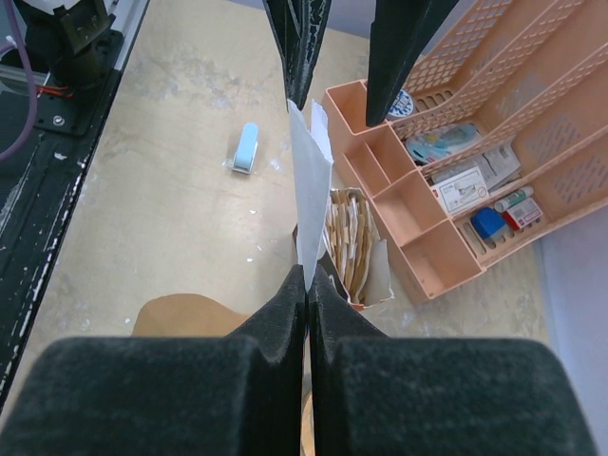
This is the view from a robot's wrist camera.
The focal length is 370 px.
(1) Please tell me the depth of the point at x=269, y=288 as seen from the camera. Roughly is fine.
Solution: The depth is 50 cm.
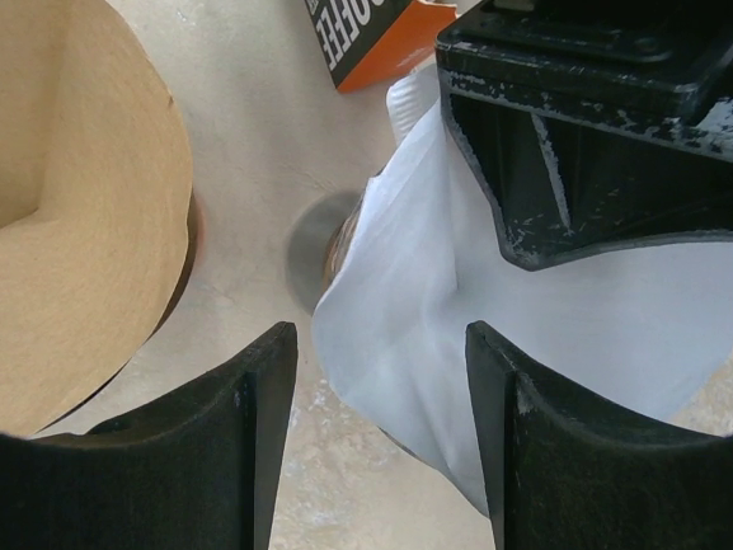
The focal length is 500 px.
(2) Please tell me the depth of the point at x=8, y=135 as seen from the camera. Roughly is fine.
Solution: The depth is 13 cm.
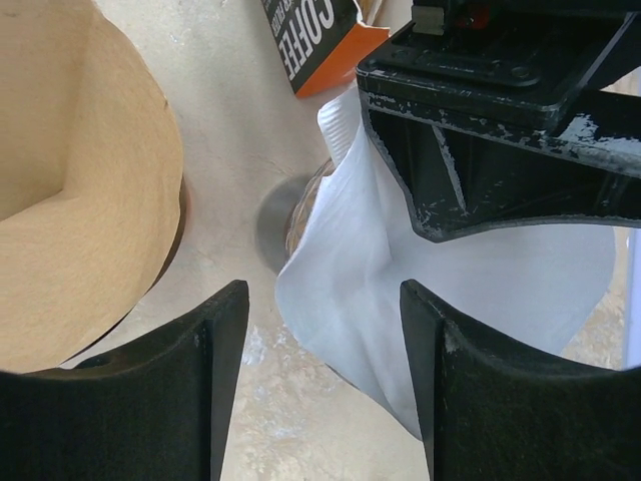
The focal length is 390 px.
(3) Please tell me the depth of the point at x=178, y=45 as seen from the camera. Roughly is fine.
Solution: The depth is 28 cm.
